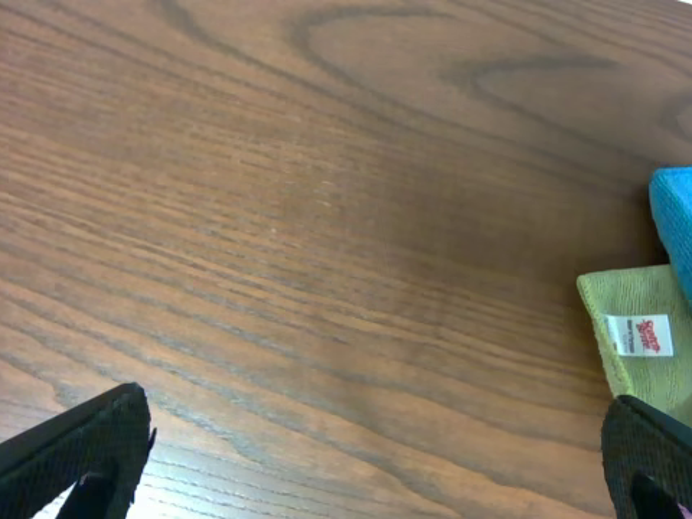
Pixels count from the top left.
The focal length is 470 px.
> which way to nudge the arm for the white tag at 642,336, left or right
Hmm, right.
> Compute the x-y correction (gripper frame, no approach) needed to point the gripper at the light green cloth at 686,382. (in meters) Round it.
Shift 0.16 meters to the right and 0.09 meters down.
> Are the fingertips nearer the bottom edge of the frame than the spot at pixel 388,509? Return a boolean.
False.
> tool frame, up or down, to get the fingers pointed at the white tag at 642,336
To aim directly at the white tag at 642,336, the end effector must shift, in its own frame, down.
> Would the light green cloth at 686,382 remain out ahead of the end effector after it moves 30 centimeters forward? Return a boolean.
False
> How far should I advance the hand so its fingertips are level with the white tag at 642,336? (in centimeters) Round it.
About 13 centimeters.
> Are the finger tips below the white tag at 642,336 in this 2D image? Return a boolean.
True.
